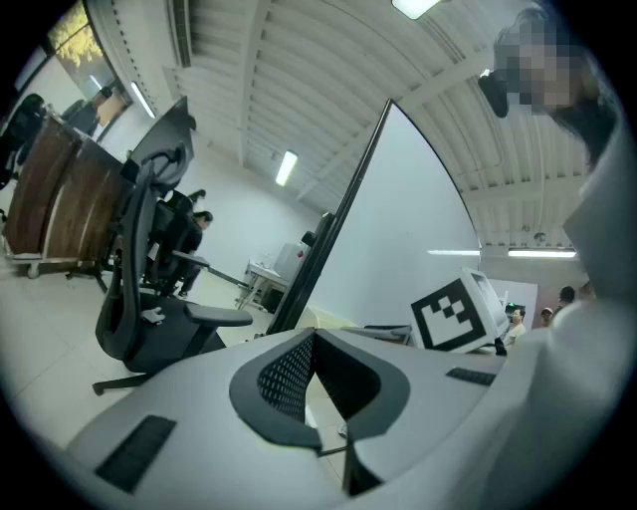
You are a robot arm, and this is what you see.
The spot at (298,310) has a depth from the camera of 9.8 inches.
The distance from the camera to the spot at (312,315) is 9.3 inches.
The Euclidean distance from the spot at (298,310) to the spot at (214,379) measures 8.5 inches.
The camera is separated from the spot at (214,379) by 1.6 inches.
